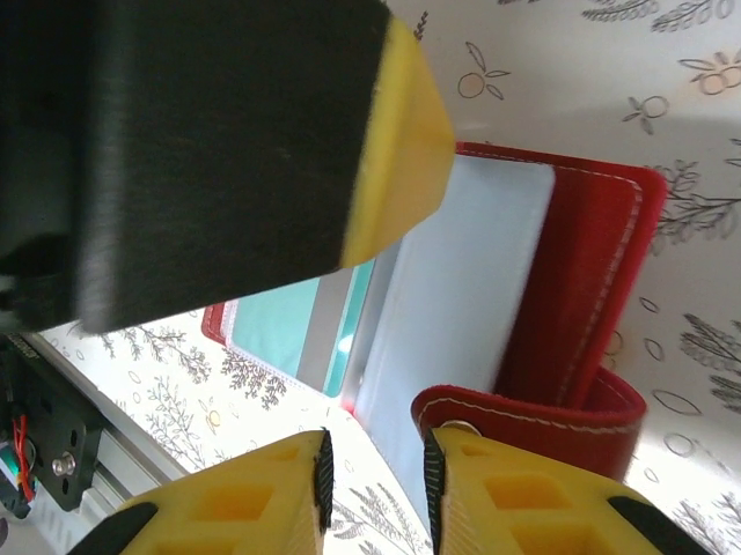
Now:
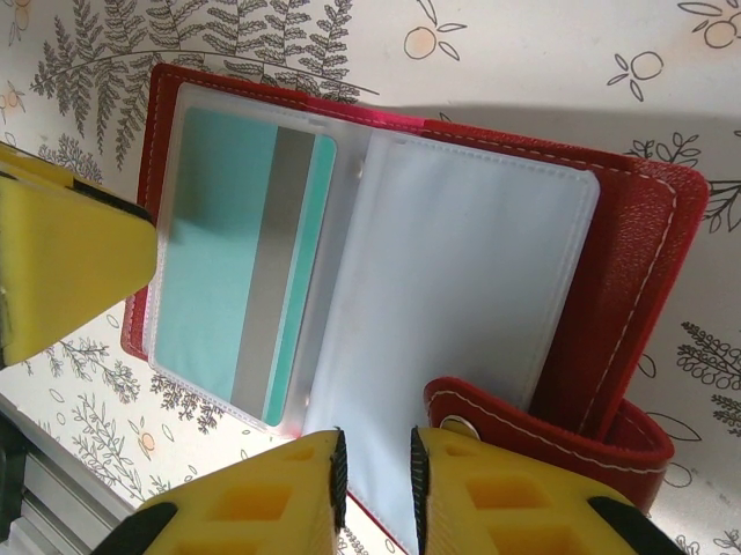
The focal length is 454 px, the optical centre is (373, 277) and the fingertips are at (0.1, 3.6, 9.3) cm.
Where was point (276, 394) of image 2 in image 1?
[336, 372]
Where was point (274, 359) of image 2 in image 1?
[337, 341]
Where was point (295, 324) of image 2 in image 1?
[356, 311]
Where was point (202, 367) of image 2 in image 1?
[272, 347]
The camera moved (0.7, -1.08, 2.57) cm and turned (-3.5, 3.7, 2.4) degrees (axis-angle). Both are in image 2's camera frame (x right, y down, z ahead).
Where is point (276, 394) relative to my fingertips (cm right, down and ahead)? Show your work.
In image 1: (336, 372)
Lens distortion: small
Corrected for the turn = (336, 372) rotated by (3.5, -3.7, -2.4) degrees = (310, 346)
Shift in y = 346 − 394 = -48 px
Pixels from centre = 346 − 277 = 69 px
Depth = (focal length × move down − pixels from centre × move ahead) ÷ shift = (454 × (-1.08) − 69 × 2.57) ÷ (-48) = (-490.32 − 177.33) ÷ (-48) = -667.65 ÷ (-48) = 13.9 cm
Right of the camera = (x − centre x) × depth ÷ focal length = (276 − 373) × 13.9 ÷ 454 = -3.0 cm
Down from the camera = (y − centre y) × depth ÷ focal length = (394 − 277) × 13.9 ÷ 454 = 3.6 cm
Offset = (right, down, depth) − fingertips = (-3.0, 3.6, 13.9) − (0.1, 3.6, 9.3) = (-3.1, 0.0, 4.6) cm
Between the fingers? no
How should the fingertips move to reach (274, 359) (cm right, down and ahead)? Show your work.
In image 1: (337, 341)
Lens distortion: small
Corrected for the turn = (337, 341) rotated by (3.5, -3.7, -2.4) degrees = (310, 315)
Shift in y = 315 − 359 = -44 px
Pixels from centre = 315 − 277 = 38 px
Depth = (focal length × move down − pixels from centre × move ahead) ÷ shift = (454 × (-1.08) − 38 × 2.57) ÷ (-44) = (-490.32 − 97.66) ÷ (-44) = -587.98 ÷ (-44) = 13.4 cm
Right of the camera = (x − centre x) × depth ÷ focal length = (274 − 373) × 13.4 ÷ 454 = -2.9 cm
Down from the camera = (y − centre y) × depth ÷ focal length = (359 − 277) × 13.4 ÷ 454 = 2.4 cm
Offset = (right, down, depth) − fingertips = (-2.9, 2.4, 13.4) − (0.1, 3.6, 9.3) = (-3.0, -1.2, 4.1) cm
Between the fingers? no
